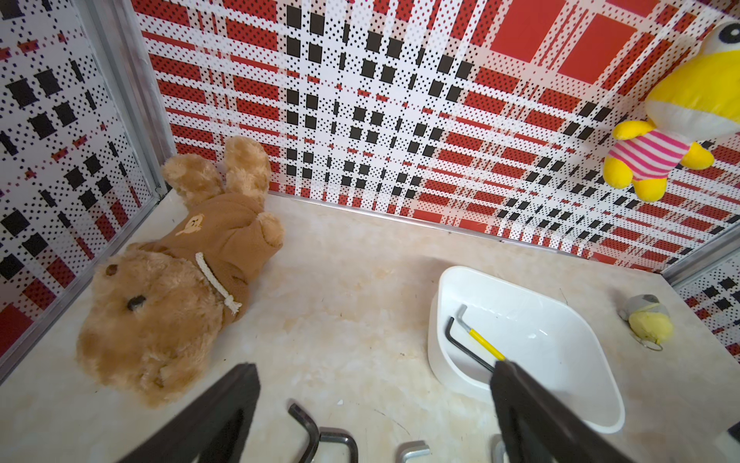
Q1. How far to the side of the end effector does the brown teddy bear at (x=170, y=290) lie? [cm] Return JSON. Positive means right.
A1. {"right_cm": -19.3}

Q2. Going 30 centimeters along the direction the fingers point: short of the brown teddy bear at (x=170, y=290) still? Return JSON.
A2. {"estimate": false}

